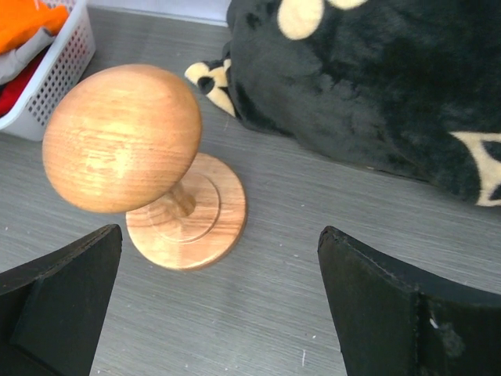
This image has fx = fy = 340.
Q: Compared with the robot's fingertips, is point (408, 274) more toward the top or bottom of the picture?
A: bottom
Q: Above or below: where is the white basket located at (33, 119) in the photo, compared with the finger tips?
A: above
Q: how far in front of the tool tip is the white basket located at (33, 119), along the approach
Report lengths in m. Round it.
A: 0.29 meters
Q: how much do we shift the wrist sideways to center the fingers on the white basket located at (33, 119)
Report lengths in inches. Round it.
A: left by 10 inches
